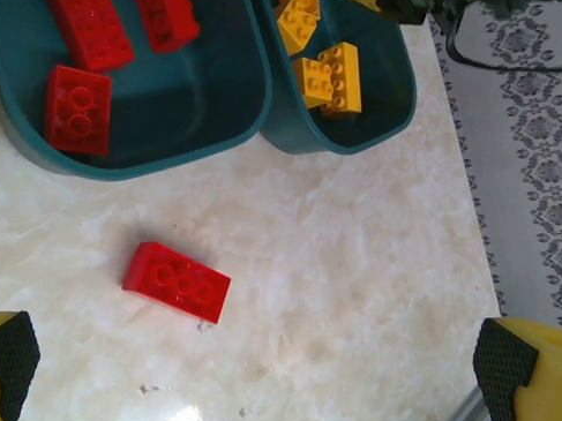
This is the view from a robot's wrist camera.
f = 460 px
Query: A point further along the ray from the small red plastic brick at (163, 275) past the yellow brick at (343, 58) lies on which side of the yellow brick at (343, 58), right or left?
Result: Right
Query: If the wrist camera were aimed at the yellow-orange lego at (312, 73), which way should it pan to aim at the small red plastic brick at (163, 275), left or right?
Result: Left
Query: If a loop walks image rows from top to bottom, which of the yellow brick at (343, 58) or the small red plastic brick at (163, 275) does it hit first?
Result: The yellow brick
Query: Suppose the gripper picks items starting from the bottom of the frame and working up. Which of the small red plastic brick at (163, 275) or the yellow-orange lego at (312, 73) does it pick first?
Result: The small red plastic brick
